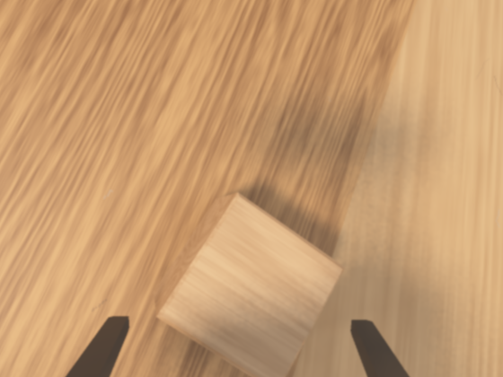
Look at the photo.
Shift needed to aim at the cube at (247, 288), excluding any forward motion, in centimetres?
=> 0.2 centimeters to the right; 0.6 centimeters up
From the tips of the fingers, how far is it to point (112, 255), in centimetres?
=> 6.8 centimeters
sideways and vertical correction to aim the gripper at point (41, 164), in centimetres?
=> 8.0 centimeters to the left; 3.6 centimeters up
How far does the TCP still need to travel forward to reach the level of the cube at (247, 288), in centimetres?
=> 1.0 centimeters
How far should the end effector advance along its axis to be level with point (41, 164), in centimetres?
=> 5.1 centimeters
